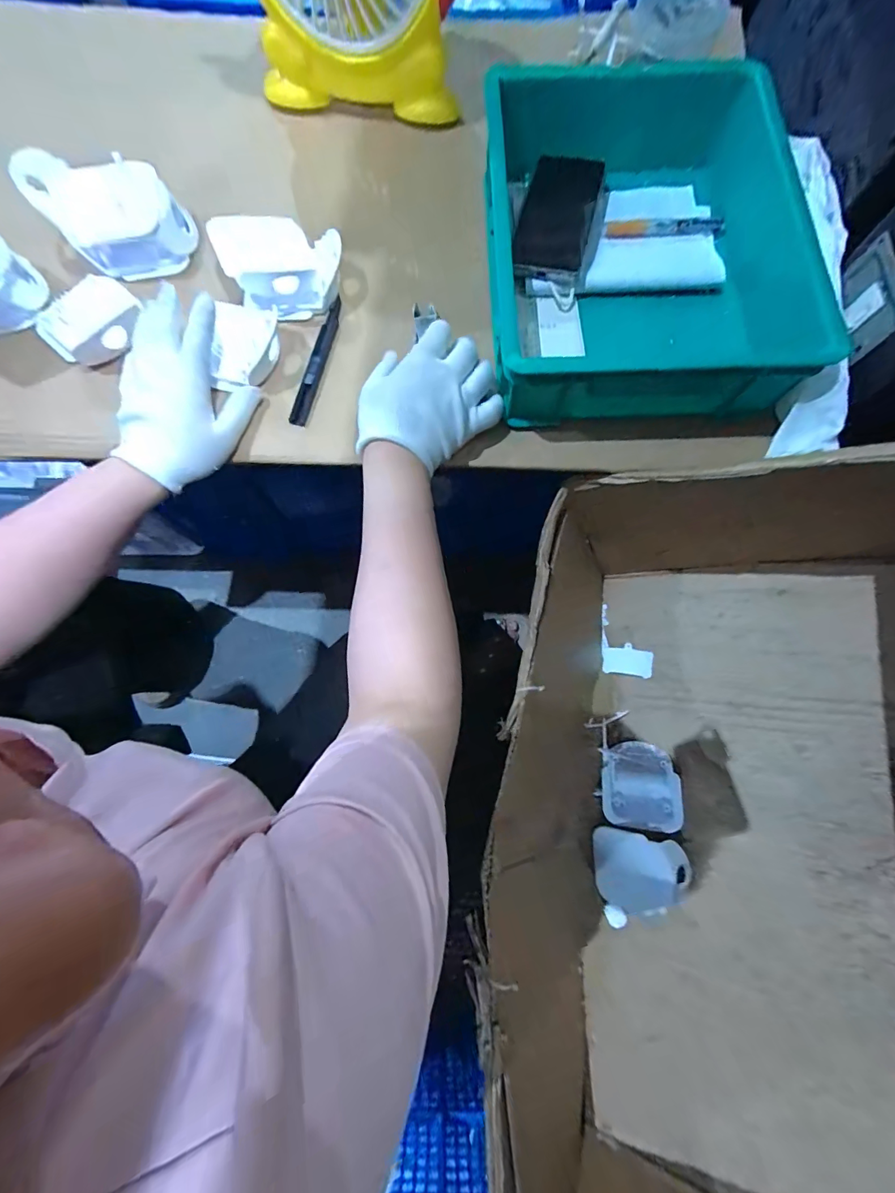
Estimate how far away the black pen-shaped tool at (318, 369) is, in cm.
42.5
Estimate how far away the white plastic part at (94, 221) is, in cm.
42.1
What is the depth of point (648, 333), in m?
0.35
